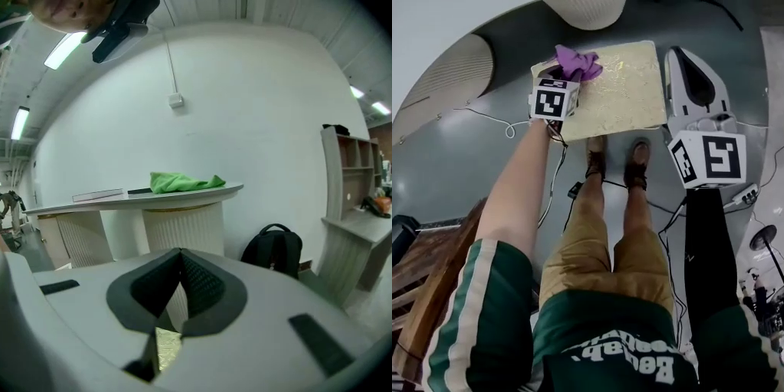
How far back from the lens is the black backpack seen at (272,248)? Answer: around 0.46 metres
How far back from the lens is point (272,209)? Answer: around 0.65 metres
How far back from the lens is the green cloth seen at (183,181)? Answer: around 0.24 metres
How far back from the lens is point (89,251)? Answer: around 0.43 metres
How far back from the lens is point (282,168)? Answer: around 0.61 metres
